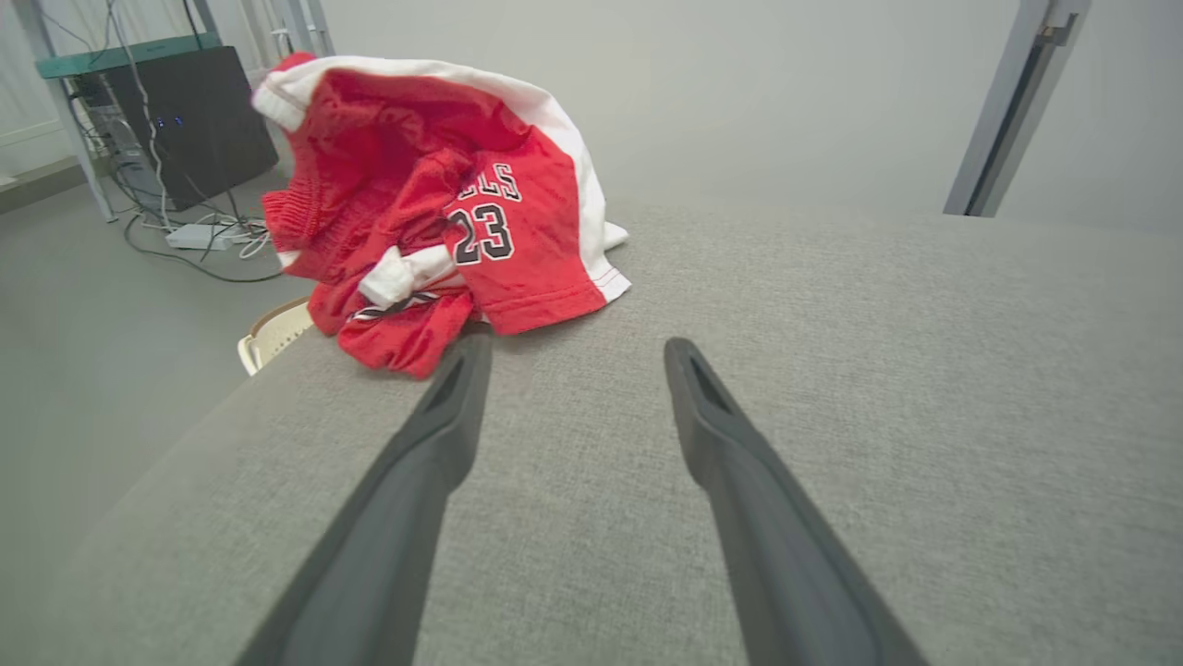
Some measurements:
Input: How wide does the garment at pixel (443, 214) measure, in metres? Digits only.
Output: 0.189
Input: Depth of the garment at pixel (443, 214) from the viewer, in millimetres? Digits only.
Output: 245
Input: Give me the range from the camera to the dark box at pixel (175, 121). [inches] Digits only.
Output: 46.6
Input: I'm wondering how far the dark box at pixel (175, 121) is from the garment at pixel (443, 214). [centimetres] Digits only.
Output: 149.1
